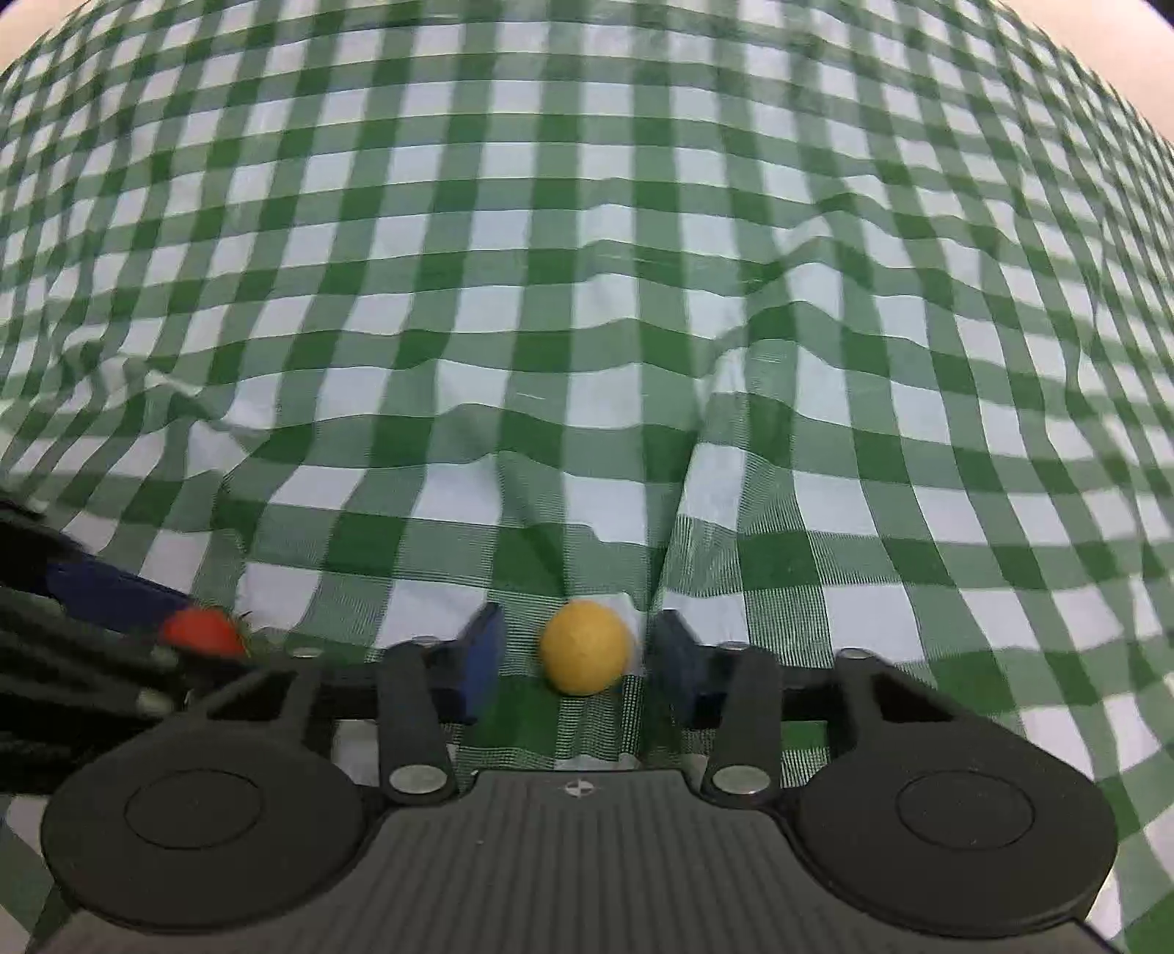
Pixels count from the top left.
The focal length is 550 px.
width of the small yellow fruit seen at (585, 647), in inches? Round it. 1 inch.
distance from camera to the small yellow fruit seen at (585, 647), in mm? 144 millimetres.
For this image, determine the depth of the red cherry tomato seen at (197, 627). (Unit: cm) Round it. 12 centimetres.
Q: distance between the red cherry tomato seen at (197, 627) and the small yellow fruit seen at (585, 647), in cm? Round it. 11 centimetres.
